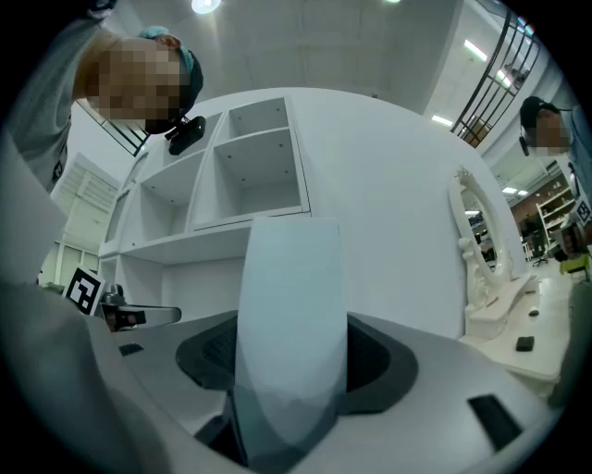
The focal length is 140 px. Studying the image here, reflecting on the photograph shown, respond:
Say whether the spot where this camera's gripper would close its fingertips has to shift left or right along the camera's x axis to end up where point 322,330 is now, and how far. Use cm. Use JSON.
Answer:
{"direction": "right", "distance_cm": 2.6}

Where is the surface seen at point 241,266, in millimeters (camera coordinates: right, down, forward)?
(-204, 103, 504)

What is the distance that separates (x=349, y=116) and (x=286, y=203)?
794mm

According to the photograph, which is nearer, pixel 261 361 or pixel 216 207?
pixel 261 361

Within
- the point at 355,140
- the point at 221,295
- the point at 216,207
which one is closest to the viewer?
the point at 216,207

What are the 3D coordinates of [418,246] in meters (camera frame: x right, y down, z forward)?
(0.501, 0.032, 0.462)

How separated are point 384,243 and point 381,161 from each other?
431 mm

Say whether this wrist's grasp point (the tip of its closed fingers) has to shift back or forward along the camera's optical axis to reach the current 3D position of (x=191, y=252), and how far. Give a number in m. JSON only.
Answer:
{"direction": "forward", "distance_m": 0.280}

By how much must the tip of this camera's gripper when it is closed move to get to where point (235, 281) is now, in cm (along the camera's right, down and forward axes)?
(-22.0, 10.9, 38.3)

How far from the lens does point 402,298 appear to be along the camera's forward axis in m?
0.42

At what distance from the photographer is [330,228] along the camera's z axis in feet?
0.36

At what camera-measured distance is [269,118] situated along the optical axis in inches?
20.92

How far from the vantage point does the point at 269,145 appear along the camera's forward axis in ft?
1.35

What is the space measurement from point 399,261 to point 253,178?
2.188 ft

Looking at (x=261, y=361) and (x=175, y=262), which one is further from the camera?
(x=175, y=262)

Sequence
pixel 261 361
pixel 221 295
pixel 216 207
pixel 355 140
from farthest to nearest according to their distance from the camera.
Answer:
pixel 355 140, pixel 221 295, pixel 216 207, pixel 261 361

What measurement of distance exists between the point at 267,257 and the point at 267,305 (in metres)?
0.04

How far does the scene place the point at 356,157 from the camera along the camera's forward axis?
23.66 inches

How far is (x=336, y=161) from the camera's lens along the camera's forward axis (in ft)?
1.97

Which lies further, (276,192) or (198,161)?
(276,192)

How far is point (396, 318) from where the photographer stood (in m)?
0.40

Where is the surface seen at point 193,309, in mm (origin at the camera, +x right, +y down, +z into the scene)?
(-425, 295, 469)

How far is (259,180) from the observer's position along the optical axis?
0.56 m

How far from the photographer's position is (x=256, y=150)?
1.380 feet

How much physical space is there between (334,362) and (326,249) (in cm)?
8.3

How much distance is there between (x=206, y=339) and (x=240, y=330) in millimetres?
32

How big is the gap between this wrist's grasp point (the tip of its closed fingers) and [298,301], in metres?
0.02
